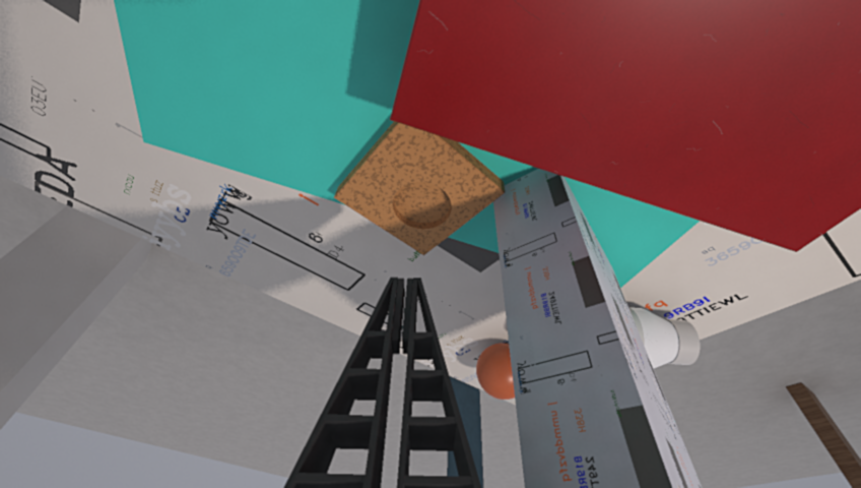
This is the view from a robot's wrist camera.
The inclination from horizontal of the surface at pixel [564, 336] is 90°.
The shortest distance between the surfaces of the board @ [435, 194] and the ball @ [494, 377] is 0.11 m.
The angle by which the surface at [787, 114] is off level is 0°.
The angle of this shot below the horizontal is 46°.
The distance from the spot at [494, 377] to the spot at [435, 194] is 0.16 m.
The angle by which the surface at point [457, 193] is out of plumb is 90°.
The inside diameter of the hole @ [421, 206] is 0.03 m.
